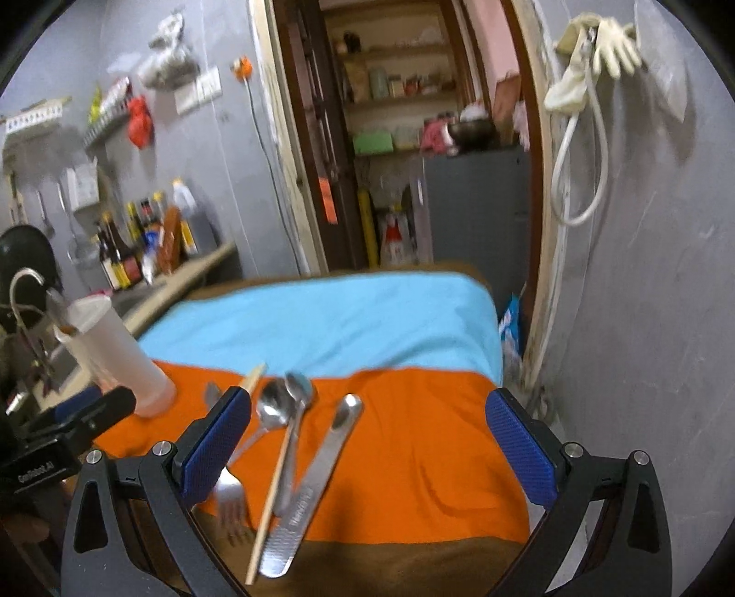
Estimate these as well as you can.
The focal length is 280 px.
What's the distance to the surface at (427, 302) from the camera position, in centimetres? 30.7 cm
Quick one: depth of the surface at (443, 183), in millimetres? 934 mm
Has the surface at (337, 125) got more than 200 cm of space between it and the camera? No
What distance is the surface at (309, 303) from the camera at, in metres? 0.342 m
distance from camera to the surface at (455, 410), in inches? 8.0 in
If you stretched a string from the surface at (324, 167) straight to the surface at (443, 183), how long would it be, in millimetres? 718 mm
